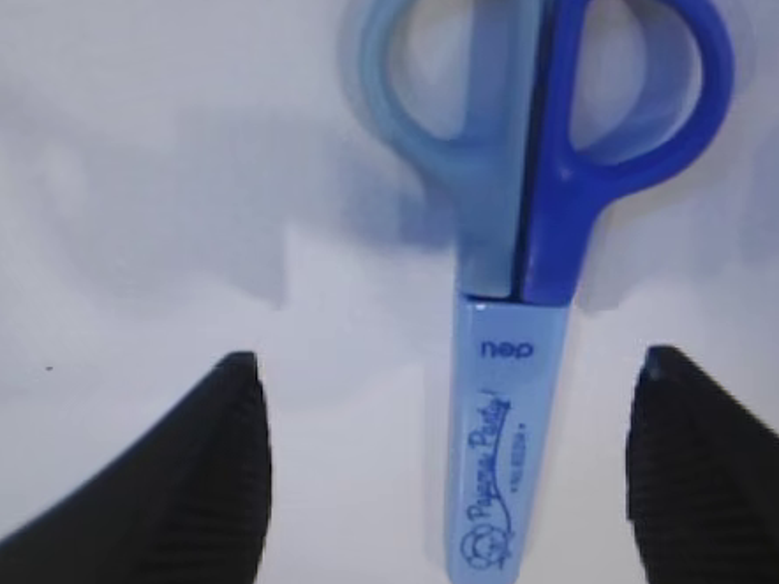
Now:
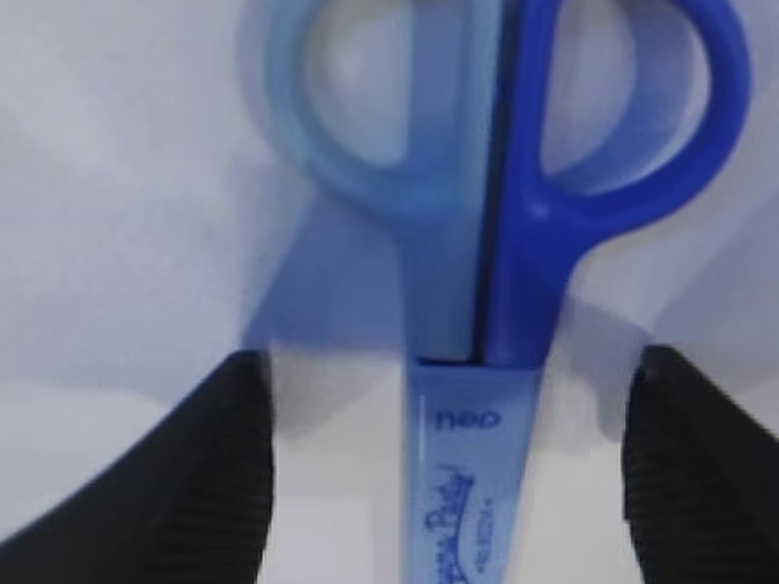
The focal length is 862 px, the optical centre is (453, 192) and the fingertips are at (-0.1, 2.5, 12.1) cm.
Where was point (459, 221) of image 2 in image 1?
[504, 183]
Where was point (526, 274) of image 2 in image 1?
[556, 227]
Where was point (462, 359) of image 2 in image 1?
[503, 295]
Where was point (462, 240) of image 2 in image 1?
[507, 198]
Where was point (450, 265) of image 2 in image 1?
[496, 218]
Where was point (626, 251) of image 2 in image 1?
[638, 217]
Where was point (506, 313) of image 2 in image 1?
[540, 259]
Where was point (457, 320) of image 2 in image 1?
[500, 261]
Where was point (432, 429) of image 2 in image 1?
[477, 353]
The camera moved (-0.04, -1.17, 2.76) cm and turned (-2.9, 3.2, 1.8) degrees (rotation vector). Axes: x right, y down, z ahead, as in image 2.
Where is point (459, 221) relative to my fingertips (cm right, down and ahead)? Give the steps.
In image 1: (504, 183)
Lens distortion: small
Corrected for the turn = (504, 183) rotated by (2.9, -3.2, -1.8) degrees = (455, 139)
Parallax in y = 139 - 221 = -82 px
Pixels from centre = 139 - 192 = -53 px
Depth = (focal length × move down - pixels from centre × move ahead) / parallax = (862 × (-1.17) - (-53) × 2.76) / (-82) = (-1008.54 - (-146.28)) / (-82) = -862.26 / (-82) = 10.5 cm
Right of the camera = (x - centre x) × depth / focal length = (459 - 453) × 10.5 / 862 = 0.1 cm
Down from the camera = (y - centre y) × depth / focal length = (221 - 192) × 10.5 / 862 = 0.4 cm
Offset = (right, down, depth) - fingertips = (0.1, 0.4, 10.5) - (-0.1, 2.5, 12.1) = (0.2, -2.1, -1.6) cm
If I closed now, would that point be between the fingertips? no
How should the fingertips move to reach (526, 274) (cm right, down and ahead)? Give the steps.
In image 1: (556, 227)
Lens distortion: small
Corrected for the turn = (556, 227) rotated by (2.9, -3.2, -1.8) degrees = (508, 181)
Parallax in y = 181 - 274 = -93 px
Pixels from centre = 181 - 192 = -11 px
Depth = (focal length × move down - pixels from centre × move ahead) / parallax = (862 × (-1.17) - (-11) × 2.76) / (-93) = (-1008.54 - (-30.36)) / (-93) = -978.18 / (-93) = 10.5 cm
Right of the camera = (x - centre x) × depth / focal length = (526 - 453) × 10.5 / 862 = 0.9 cm
Down from the camera = (y - centre y) × depth / focal length = (274 - 192) × 10.5 / 862 = 1.0 cm
Offset = (right, down, depth) - fingertips = (0.9, 1.0, 10.5) - (-0.1, 2.5, 12.1) = (1.0, -1.5, -1.6) cm
If I closed now, would that point be between the fingertips? no
